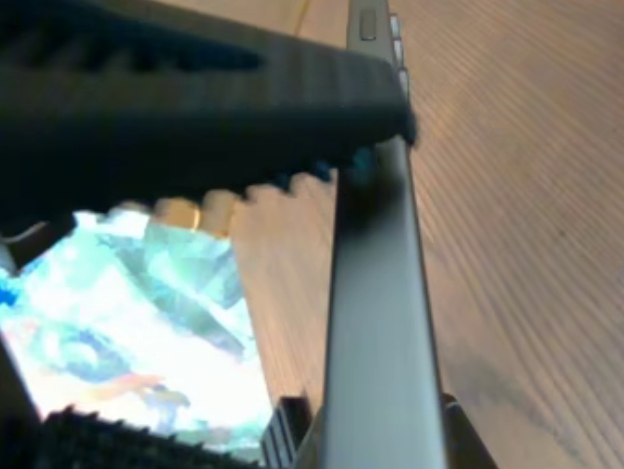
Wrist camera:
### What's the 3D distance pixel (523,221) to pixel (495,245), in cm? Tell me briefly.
The real-world distance between pixel (523,221) and pixel (495,245) is approximately 2.3 centimeters.

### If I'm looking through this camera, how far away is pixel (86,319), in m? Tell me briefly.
In camera coordinates, pixel (86,319) has a depth of 0.889 meters.

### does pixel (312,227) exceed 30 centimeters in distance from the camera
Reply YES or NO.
YES

